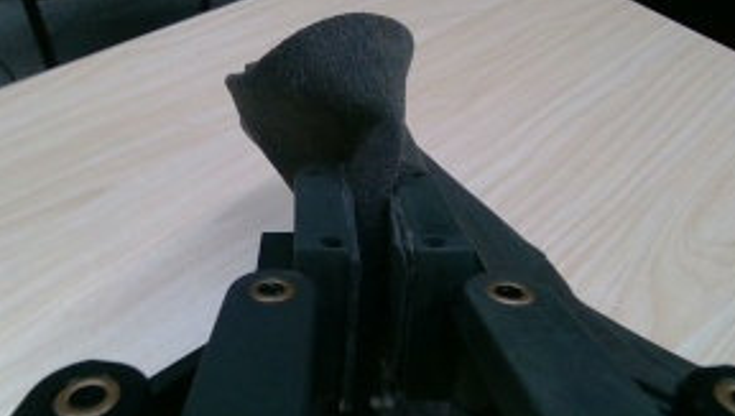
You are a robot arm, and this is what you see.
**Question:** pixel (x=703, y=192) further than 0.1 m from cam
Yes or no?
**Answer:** Yes

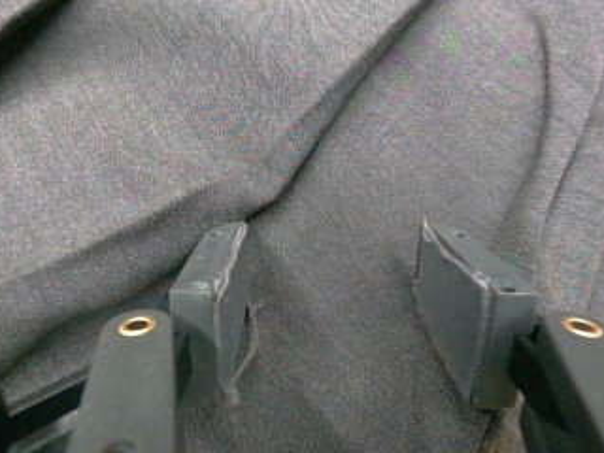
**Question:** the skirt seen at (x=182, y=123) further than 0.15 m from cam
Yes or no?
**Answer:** No

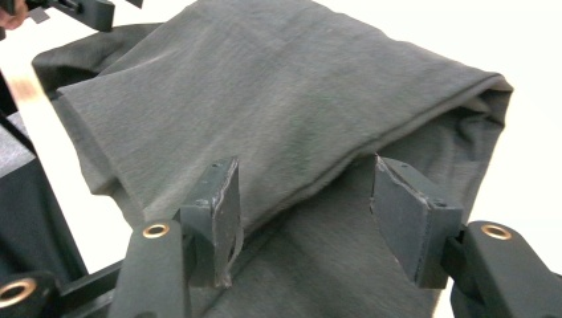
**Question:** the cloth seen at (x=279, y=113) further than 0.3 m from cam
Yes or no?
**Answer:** No

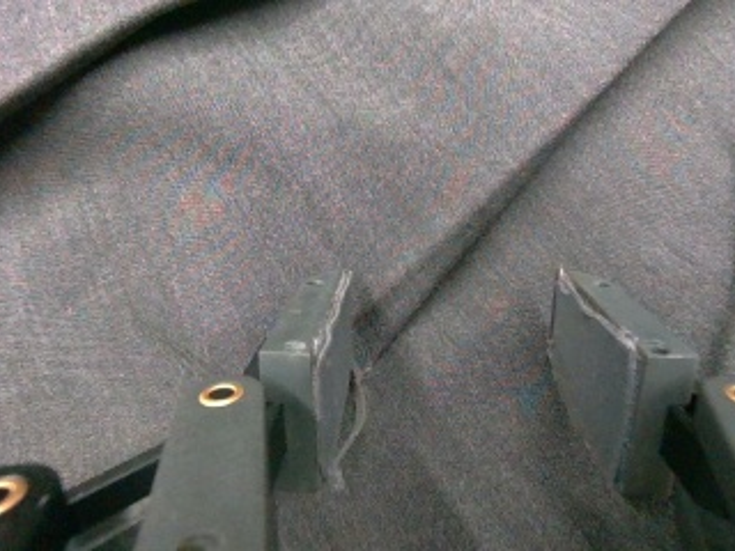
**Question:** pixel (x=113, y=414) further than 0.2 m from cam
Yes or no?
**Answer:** No

